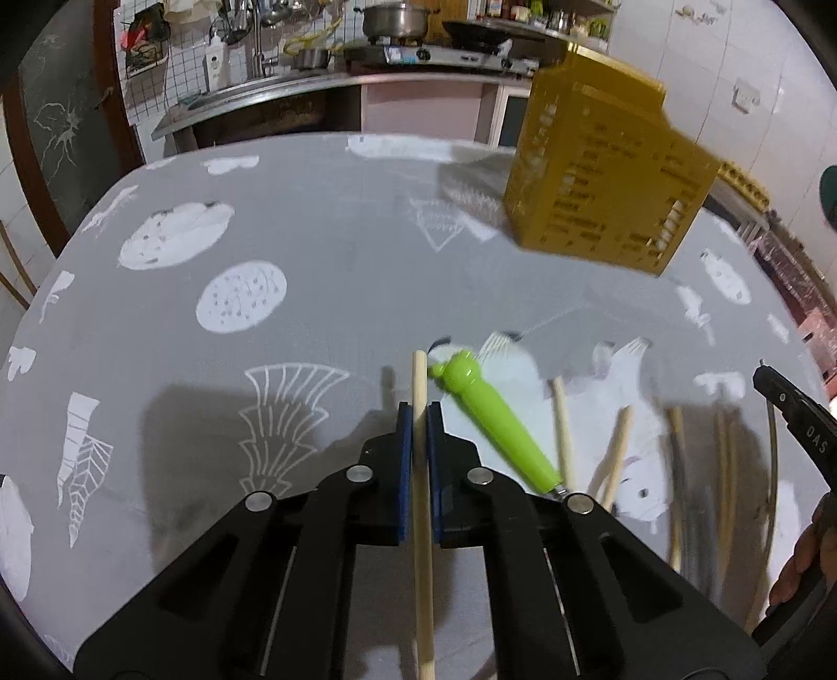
**Question:** What's the green-handled utensil's width in m? Round it. Just the number.
**Answer:** 0.02

**Question:** How far away from the viewer does the yellow slotted utensil holder sit in m? Round it. Just the number.
**Answer:** 0.18

**Question:** dist the green-handled utensil at x=488, y=419 to the pale wooden chopstick at x=420, y=382 in m? Round it. Just the number.
**Answer:** 0.04

